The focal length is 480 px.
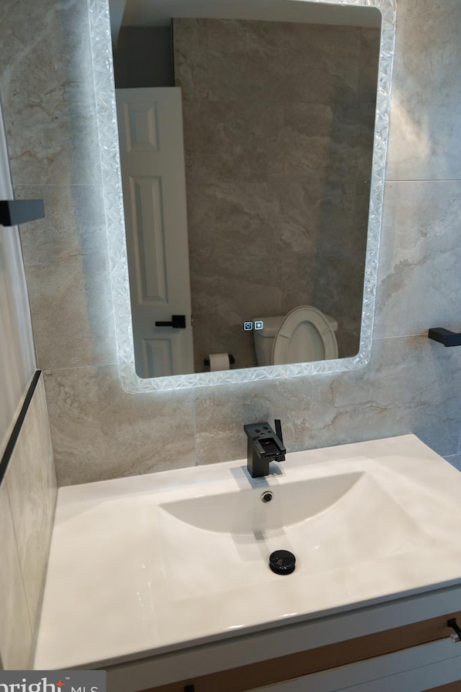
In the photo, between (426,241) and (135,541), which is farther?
(426,241)

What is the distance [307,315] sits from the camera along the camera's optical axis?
1.24 meters

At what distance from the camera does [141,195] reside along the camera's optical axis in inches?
41.5

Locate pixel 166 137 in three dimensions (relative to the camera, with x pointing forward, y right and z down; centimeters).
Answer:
(103, -14, -45)

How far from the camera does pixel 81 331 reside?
1110 millimetres

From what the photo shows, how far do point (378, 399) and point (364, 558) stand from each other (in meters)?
0.46

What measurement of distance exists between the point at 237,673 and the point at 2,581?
0.48 meters

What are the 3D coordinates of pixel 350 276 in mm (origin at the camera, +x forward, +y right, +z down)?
(1262, 317, -183)

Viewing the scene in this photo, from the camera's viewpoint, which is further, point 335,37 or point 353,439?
point 353,439

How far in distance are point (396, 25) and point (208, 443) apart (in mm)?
1126

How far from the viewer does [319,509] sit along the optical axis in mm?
1251

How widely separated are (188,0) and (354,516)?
124 cm

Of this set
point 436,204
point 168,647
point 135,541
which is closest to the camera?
point 168,647

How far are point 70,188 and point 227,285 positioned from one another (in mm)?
408

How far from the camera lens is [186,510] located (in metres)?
1.17

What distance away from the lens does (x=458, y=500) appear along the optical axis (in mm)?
1141

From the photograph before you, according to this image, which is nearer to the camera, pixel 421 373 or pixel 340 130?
pixel 340 130

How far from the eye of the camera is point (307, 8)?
107 centimetres

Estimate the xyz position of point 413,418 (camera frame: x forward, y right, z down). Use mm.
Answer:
(1442, 551, 217)

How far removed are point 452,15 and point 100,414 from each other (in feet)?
4.23

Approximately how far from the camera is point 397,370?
138 cm

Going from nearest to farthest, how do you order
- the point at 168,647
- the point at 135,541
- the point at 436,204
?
the point at 168,647 → the point at 135,541 → the point at 436,204

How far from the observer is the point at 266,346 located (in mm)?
1230
